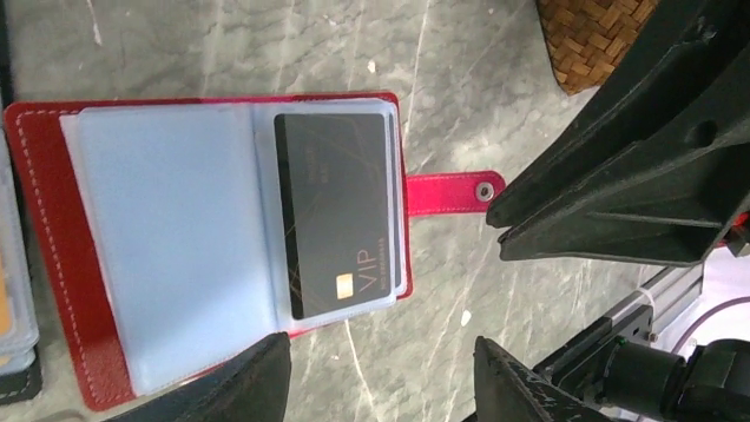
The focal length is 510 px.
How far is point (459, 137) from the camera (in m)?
0.29
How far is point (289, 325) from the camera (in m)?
0.22
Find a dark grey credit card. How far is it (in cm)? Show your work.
Location: (331, 144)
Opposite edges: (330, 115), (341, 308)
Span in the image = sqrt((341 - 330)^2 + (308 - 115)^2) = 193 px
True span: about 8.4 cm
Depth = focal length * true span / span in the image = 510 * 8.4 / 193 = 22.2 cm
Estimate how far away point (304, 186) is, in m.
0.21
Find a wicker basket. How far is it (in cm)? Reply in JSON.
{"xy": [592, 28], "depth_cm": 30.4}
